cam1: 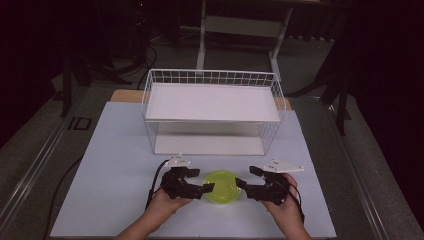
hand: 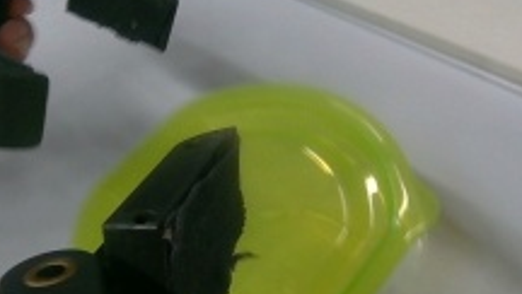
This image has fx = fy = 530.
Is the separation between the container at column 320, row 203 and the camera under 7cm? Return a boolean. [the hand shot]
False

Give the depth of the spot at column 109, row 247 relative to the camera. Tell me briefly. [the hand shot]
7.3cm or so.

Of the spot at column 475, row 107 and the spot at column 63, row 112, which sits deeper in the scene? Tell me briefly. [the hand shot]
The spot at column 63, row 112 is farther.

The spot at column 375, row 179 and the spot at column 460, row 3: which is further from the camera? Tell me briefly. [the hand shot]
The spot at column 460, row 3, I'd say.

